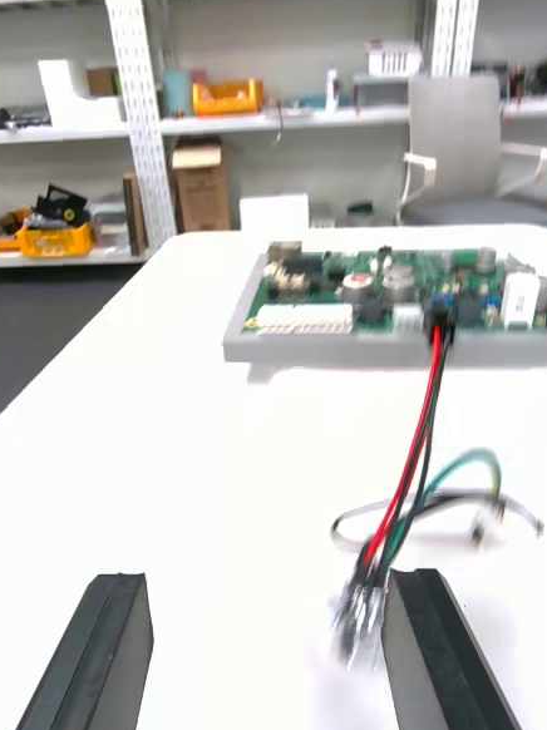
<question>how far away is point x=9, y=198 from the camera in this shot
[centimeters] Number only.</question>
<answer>307.9</answer>
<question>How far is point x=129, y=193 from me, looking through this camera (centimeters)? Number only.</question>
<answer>248.4</answer>
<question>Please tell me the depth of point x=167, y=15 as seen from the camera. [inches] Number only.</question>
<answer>102.2</answer>
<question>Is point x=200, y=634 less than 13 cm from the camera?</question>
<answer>no</answer>
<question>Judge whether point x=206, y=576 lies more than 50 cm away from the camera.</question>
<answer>no</answer>
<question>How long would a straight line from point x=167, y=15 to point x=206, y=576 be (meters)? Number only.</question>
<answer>3.081</answer>
